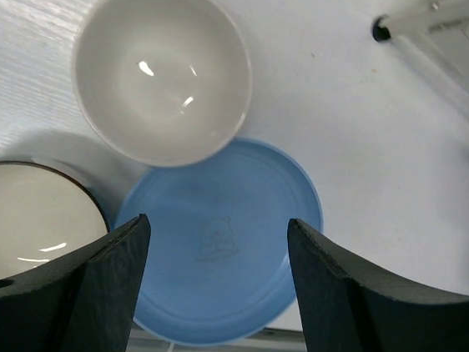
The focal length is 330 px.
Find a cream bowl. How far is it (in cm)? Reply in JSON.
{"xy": [161, 69], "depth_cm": 26.5}
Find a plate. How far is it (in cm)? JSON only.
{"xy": [217, 282], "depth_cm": 32.2}
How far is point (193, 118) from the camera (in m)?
0.28
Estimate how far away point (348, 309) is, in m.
0.07
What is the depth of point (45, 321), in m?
0.07
